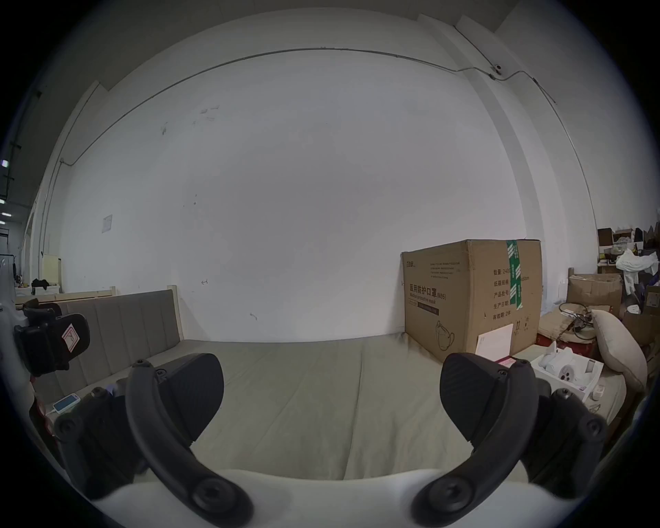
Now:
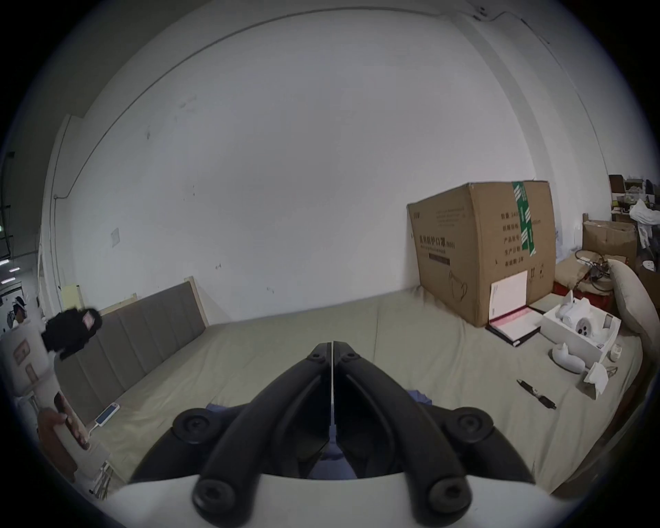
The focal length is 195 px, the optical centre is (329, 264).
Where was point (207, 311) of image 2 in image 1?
[184, 324]
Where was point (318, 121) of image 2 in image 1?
[330, 158]
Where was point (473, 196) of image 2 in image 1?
[470, 253]
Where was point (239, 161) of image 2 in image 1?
[247, 181]
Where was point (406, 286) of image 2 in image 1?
[391, 331]
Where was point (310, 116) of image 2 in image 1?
[323, 152]
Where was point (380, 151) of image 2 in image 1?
[383, 197]
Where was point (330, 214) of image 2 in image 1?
[326, 251]
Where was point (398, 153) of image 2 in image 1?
[399, 202]
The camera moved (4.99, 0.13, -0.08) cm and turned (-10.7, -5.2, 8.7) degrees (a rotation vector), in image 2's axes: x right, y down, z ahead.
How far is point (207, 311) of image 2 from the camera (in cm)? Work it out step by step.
Match in image 1: (184, 324)
Lens distortion: too large to triangulate
Depth by eye ≈ 123.8 cm
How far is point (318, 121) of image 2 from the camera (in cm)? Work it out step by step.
Match in image 1: (330, 158)
Lens distortion: too large to triangulate
Depth by eye ≈ 101.0 cm
